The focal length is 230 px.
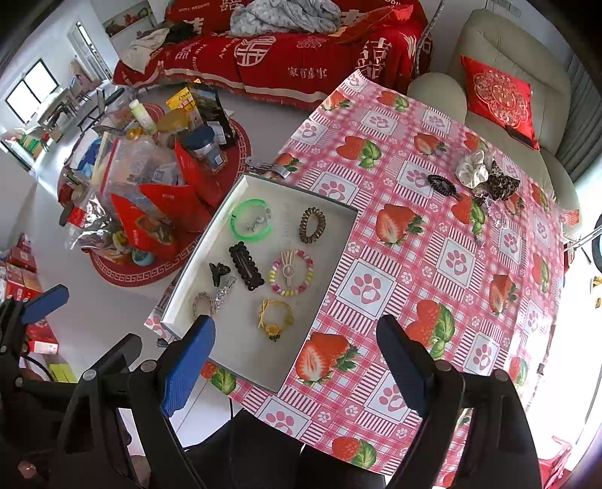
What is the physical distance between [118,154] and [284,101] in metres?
0.987

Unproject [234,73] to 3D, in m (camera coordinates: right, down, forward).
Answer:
(-0.379, -1.151, 1.075)

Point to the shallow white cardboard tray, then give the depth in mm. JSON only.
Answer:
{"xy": [241, 361], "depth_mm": 308}

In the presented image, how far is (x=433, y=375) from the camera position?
65 mm

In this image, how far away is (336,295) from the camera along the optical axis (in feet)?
1.098

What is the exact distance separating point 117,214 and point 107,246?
0.613 feet

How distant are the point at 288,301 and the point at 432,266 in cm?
24.0

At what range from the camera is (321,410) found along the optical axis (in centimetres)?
28.2

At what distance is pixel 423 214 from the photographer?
1.188 ft

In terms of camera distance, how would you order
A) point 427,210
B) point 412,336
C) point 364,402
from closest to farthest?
point 364,402, point 412,336, point 427,210

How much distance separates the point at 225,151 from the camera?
0.712 m

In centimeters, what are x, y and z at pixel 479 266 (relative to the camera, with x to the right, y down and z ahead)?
(33.3, 1.8, 32.1)

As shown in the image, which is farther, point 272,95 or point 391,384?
point 272,95

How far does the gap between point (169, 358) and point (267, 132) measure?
4.311 feet

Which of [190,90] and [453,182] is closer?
[453,182]

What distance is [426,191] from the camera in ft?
1.234

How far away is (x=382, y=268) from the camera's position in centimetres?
34.0

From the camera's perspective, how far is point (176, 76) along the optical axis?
4.147 feet
